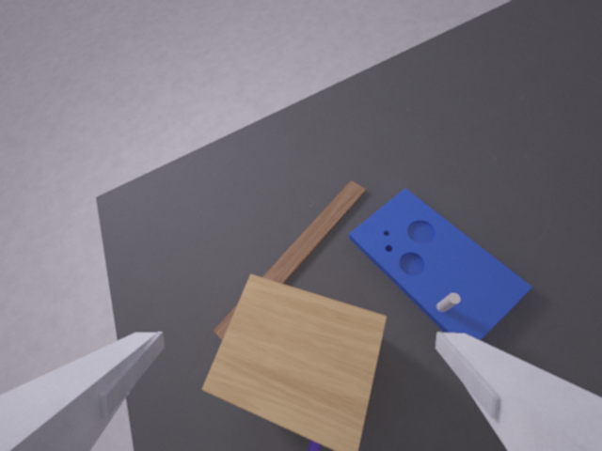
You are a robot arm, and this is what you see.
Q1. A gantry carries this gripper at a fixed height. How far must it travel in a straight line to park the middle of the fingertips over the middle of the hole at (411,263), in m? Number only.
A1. 0.110

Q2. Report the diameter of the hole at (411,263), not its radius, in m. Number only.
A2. 0.022

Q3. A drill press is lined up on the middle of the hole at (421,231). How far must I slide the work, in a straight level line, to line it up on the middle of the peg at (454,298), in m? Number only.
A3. 0.070

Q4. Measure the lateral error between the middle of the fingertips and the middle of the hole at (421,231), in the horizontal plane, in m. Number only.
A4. 0.142

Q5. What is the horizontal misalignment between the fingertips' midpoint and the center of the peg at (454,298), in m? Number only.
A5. 0.104

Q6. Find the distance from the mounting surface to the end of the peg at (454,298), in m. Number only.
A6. 0.033

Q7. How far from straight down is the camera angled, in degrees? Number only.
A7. 28

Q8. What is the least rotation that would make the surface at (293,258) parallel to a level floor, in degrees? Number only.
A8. 0

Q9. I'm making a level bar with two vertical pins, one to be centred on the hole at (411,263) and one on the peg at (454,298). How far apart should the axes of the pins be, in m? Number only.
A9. 0.043

